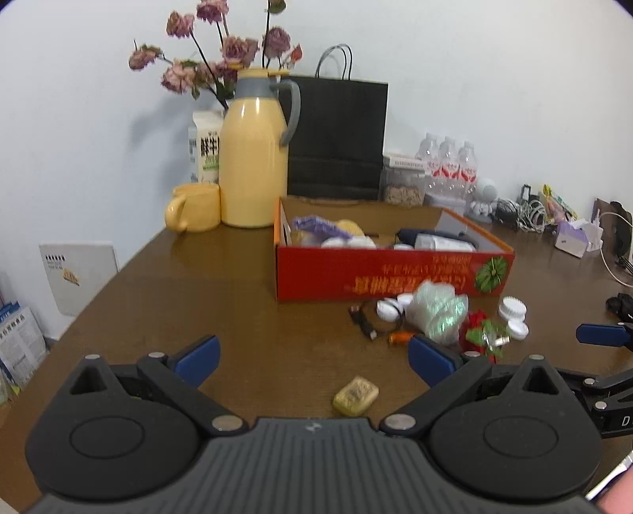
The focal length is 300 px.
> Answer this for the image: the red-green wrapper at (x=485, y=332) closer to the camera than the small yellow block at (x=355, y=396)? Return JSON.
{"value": false}
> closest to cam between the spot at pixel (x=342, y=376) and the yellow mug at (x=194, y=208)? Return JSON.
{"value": "spot at pixel (x=342, y=376)"}
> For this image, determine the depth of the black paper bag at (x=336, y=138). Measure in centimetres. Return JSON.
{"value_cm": 64.0}
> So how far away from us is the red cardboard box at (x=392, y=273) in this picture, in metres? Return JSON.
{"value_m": 0.331}
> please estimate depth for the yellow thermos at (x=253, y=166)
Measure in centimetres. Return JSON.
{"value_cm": 51.4}
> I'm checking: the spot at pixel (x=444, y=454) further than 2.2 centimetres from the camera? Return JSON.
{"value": true}
